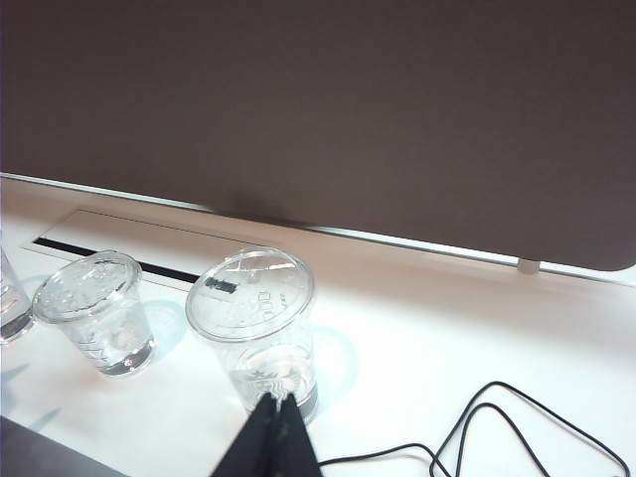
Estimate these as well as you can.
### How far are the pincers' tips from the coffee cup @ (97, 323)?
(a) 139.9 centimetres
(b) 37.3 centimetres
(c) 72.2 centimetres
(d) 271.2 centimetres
(b) 37.3 centimetres

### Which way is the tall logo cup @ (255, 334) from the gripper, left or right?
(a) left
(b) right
(a) left

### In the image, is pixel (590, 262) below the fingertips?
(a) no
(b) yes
(a) no

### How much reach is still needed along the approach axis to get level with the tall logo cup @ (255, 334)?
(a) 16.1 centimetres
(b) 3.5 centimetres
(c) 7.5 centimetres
(a) 16.1 centimetres

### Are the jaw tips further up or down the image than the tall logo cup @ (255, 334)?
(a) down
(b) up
(a) down

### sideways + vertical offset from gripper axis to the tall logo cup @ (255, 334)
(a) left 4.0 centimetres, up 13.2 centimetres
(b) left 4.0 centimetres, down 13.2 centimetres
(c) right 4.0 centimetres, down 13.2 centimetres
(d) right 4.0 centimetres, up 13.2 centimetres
(b) left 4.0 centimetres, down 13.2 centimetres

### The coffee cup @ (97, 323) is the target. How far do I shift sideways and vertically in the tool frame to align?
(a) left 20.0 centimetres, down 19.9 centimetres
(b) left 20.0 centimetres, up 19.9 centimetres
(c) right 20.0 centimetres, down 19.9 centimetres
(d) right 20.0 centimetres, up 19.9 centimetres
(a) left 20.0 centimetres, down 19.9 centimetres

